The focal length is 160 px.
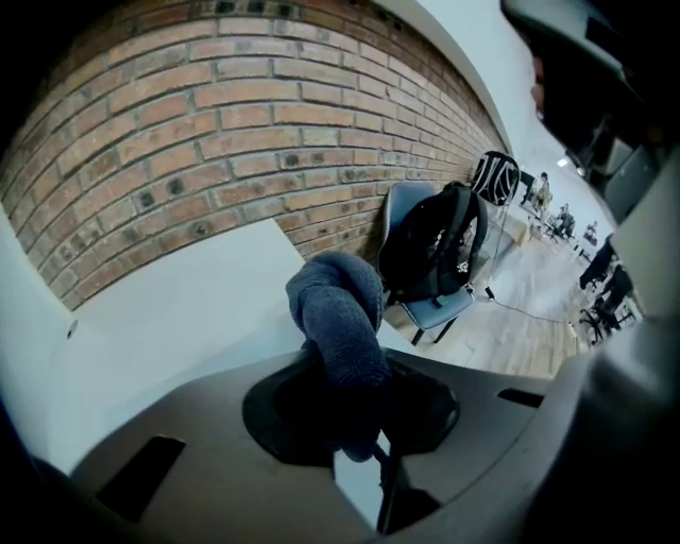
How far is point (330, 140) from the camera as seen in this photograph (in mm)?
378

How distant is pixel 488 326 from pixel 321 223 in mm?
1473

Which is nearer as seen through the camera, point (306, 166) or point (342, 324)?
point (342, 324)

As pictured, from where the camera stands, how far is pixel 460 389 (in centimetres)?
4.9

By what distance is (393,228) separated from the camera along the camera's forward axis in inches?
23.99

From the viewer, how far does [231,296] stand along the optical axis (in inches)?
9.10

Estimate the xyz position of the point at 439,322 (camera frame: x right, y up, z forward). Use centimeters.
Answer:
(40.2, -21.4, 59.1)

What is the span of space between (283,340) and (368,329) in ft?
0.50

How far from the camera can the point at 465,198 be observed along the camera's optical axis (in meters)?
0.41

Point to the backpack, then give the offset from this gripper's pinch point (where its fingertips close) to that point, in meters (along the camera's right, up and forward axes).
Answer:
[437, 250], offset (0.304, 0.123, 0.373)

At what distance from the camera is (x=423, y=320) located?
23.42 inches

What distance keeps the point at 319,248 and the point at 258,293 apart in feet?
1.25

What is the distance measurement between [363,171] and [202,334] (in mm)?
610

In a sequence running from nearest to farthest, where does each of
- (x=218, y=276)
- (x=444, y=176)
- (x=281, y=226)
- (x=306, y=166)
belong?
(x=218, y=276), (x=306, y=166), (x=281, y=226), (x=444, y=176)

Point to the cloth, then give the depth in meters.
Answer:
(340, 313), 0.088 meters

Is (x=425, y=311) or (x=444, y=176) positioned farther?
(x=444, y=176)

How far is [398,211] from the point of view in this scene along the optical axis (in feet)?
2.01

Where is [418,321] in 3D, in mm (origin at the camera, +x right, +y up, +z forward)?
(307, -205, 601)

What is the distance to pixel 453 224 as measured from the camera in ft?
1.39
